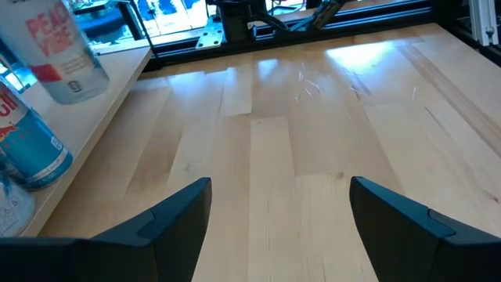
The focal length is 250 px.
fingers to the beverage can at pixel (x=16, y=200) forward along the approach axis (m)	0.077
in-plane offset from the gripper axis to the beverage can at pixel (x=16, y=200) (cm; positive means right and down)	(-20.0, 5.6)
